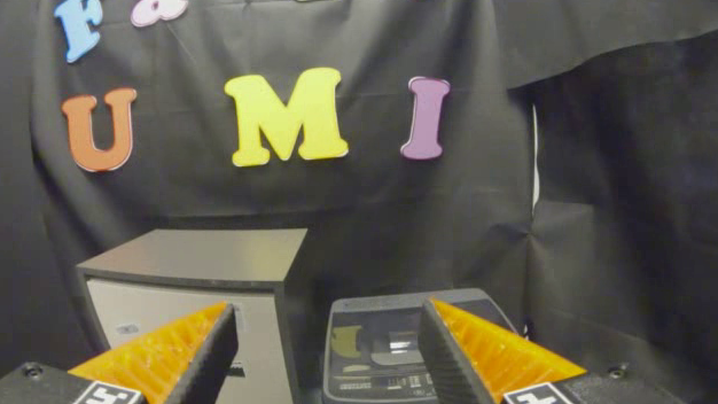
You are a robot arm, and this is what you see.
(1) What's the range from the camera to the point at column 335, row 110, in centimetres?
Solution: 109.5 centimetres
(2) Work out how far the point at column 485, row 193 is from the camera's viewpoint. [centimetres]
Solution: 115.3 centimetres
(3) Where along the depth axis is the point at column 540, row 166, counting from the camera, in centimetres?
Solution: 106.4 centimetres
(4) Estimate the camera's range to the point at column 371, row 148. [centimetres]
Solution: 114.2 centimetres
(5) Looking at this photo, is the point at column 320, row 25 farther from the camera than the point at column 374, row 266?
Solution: no
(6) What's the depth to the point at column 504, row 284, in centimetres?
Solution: 114.6 centimetres
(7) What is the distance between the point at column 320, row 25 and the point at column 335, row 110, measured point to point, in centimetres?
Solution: 32.5 centimetres
